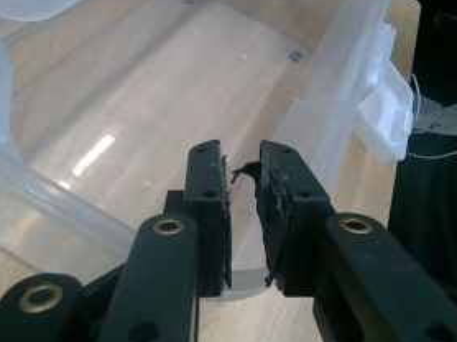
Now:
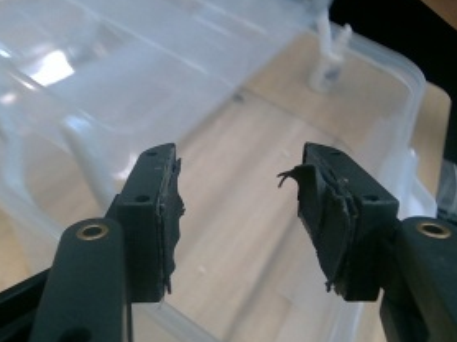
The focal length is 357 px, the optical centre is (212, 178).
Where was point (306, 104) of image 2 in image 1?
[266, 6]
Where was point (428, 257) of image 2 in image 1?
on the gripper
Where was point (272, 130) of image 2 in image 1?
[227, 33]
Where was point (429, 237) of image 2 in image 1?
on the gripper
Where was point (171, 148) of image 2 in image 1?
on the gripper
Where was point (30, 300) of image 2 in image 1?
on the gripper
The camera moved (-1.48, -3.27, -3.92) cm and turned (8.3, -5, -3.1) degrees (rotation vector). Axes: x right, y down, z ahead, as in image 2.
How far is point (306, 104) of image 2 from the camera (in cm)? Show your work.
Same point in image 1: (266, 6)
Lens distortion: small
Corrected for the turn = (266, 6) rotated by (-8.3, 5, 3.1) degrees = (302, 67)
Shift in y = 67 - 104 = -37 px
Pixels from centre = 67 - 178 = -111 px
Depth = (focal length * move down - pixels from centre * move ahead) / shift = (357 * (-3.27) - (-111) * (-3.92)) / (-37) = (-1167.39 - 435.12) / (-37) = -1602.51 / (-37) = 43.3 cm
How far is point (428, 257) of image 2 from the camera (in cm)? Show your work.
Same point in image 1: it moves with the camera, so can't triangulate
Depth by eye ≈ 6.5 cm
